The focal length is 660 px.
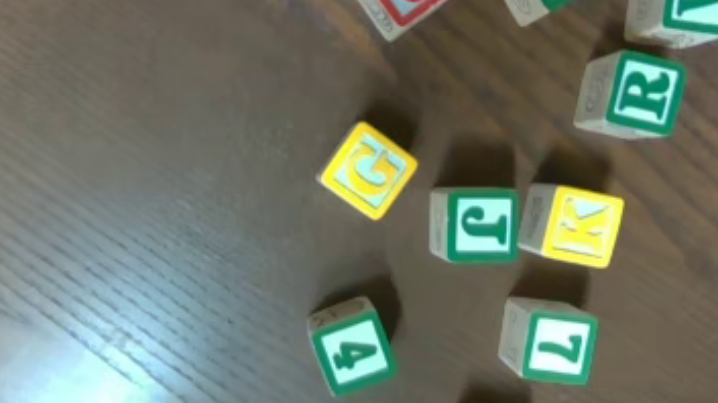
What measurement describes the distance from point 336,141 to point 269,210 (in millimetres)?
43

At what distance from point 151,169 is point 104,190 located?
23 mm

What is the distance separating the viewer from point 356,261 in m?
0.302

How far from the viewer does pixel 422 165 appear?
0.303 meters

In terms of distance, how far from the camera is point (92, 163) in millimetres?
285

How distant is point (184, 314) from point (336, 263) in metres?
0.073

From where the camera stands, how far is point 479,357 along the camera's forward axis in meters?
0.312

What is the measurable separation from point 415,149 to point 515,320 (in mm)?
88

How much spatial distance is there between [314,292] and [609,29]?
17.7cm

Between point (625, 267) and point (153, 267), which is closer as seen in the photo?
point (153, 267)

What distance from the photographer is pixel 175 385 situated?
0.967 feet

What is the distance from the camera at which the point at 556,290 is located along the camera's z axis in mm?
315

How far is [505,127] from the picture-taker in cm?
30.7

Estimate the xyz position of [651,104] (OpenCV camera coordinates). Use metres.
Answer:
(0.118, -0.039, 0.283)

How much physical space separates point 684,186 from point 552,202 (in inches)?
3.16

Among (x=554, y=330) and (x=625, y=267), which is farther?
(x=625, y=267)

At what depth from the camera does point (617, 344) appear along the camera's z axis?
1.050ft

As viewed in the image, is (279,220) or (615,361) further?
(615,361)

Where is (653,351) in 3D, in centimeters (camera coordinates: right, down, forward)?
(13.9, 7.1, 32.3)

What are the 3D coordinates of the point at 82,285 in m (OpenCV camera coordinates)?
(-0.125, 0.038, 0.287)

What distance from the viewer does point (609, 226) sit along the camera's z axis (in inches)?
11.16
